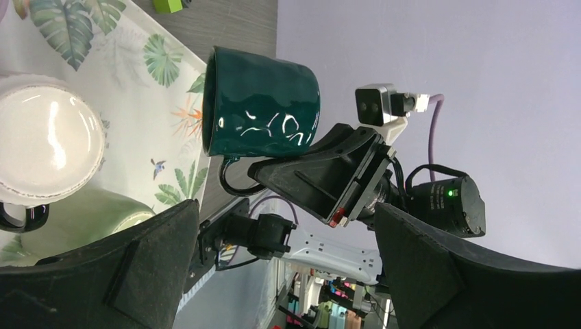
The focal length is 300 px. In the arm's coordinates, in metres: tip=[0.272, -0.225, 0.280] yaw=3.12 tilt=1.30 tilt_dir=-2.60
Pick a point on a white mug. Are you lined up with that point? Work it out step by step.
White mug: at (51, 126)
Going straight down, the gripper lands at: (58, 168)
Gap right in the picture ≈ 0.002 m
Gap up in the picture ≈ 0.028 m
Picture right, in the arm's axes = (cos(yaw), sin(yaw)) = (cos(3.12), sin(3.12)) = (-1.000, 0.022)
Picture up, in the arm's axes = (-sin(yaw), cos(yaw)) = (-0.022, -1.000)
Move = gap right · picture right + gap up · picture up = 0.002 · (-1.000, 0.022) + 0.028 · (-0.022, -1.000) = (-0.003, -0.028) m
New position = tip + move = (0.272, -0.225) + (-0.003, -0.028) = (0.269, -0.253) m
Length of the move = √((-0.003)² + (-0.028)²) = 0.028 m
Lined up (within 0.02 m)? 0.028 ≥ 0.02, so no
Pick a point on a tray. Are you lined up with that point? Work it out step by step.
Tray: at (91, 42)
Going straight down, the gripper lands at: (58, 168)
Gap right in the picture ≈ 0.121 m
Gap up in the picture ≈ 0.087 m
Picture right, in the arm's axes = (cos(yaw), sin(yaw)) = (cos(3.12), sin(3.12)) = (-1.000, 0.022)
Picture up, in the arm's axes = (-sin(yaw), cos(yaw)) = (-0.022, -1.000)
Move = gap right · picture right + gap up · picture up = 0.121 · (-1.000, 0.022) + 0.087 · (-0.022, -1.000) = (-0.123, -0.084) m
New position = tip + move = (0.272, -0.225) + (-0.123, -0.084) = (0.149, -0.309) m
Length of the move = √((-0.123)² + (-0.084)²) = 0.149 m
Lined up (within 0.02 m)? 0.149 ≥ 0.02, so no
